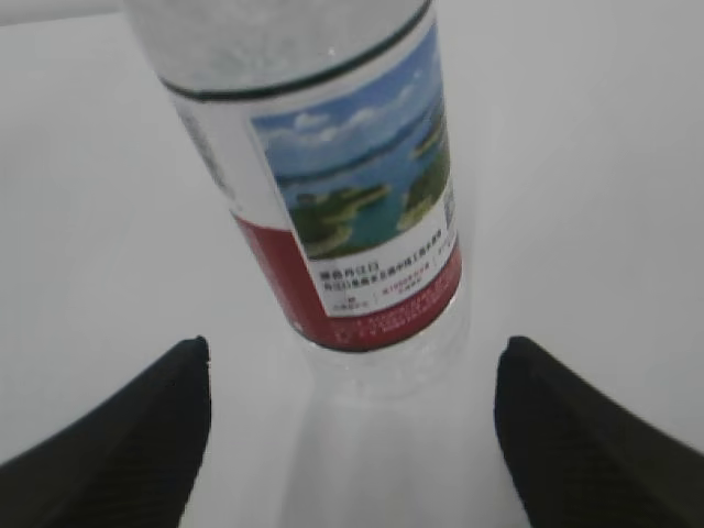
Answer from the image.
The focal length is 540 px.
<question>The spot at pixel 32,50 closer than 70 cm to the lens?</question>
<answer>yes</answer>
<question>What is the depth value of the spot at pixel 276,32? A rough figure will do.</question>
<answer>It's roughly 10 cm from the lens.</answer>
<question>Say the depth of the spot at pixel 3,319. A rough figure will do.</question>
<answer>Looks like 26 cm.</answer>
